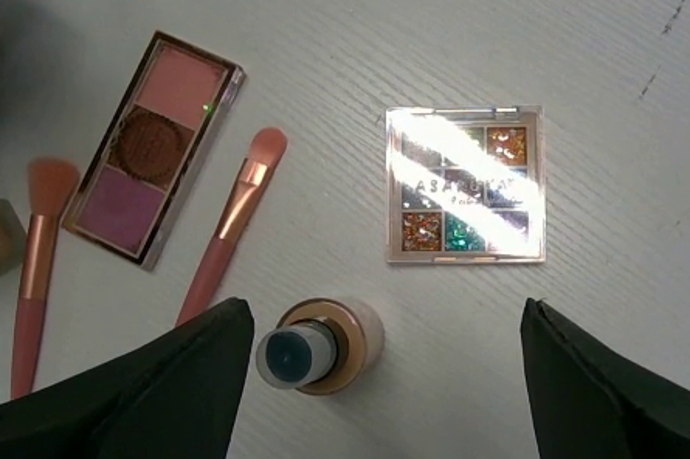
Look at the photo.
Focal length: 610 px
1. Sliding the camera sideways to centre the palette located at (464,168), which way should it move, right or left?
right
2. Does the palette fall inside the left half of the frame?
no
